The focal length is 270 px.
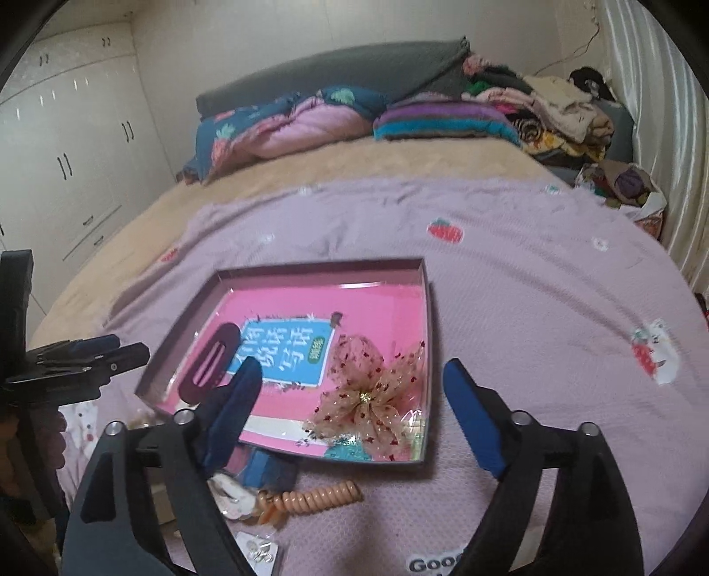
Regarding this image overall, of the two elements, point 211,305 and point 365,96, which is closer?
point 211,305

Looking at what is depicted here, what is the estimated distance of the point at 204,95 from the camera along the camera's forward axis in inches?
63.33

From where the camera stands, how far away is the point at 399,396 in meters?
0.199

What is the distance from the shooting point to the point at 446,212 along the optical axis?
44.3 centimetres

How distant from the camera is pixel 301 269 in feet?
1.155

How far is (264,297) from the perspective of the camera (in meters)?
0.361

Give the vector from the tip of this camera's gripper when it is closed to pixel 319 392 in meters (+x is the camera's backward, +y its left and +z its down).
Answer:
(-0.110, 0.031, 0.057)

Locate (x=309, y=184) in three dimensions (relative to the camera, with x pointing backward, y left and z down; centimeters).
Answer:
(-71.3, 11.9, -29.6)

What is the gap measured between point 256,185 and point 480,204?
72.3cm

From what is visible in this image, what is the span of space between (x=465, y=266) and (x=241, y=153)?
1.220 metres

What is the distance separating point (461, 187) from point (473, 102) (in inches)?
30.14

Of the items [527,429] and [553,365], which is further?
[553,365]

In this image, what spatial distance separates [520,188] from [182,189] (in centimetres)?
160.9

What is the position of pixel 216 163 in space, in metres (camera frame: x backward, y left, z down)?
(-1.107, 0.664, -0.626)

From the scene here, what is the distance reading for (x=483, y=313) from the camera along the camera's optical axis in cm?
26.8

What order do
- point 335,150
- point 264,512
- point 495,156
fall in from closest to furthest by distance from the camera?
point 264,512
point 495,156
point 335,150

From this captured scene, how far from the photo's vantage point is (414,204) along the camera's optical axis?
0.483m

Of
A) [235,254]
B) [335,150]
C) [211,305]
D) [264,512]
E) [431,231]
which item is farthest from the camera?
[335,150]

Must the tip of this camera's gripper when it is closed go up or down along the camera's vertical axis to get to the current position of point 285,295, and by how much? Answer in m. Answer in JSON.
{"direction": "up", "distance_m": 0.031}

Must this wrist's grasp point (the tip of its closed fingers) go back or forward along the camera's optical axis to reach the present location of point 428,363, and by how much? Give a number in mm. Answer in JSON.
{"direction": "forward", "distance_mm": 71}

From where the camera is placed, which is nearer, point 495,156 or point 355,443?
point 355,443

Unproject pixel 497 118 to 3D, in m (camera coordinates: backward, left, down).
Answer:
(-0.853, -0.614, -0.729)

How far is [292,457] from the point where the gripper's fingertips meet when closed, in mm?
115

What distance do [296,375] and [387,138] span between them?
3.443 ft

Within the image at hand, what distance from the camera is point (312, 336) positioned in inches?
11.39

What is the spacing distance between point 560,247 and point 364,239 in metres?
0.312

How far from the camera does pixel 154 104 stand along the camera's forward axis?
5.521 ft
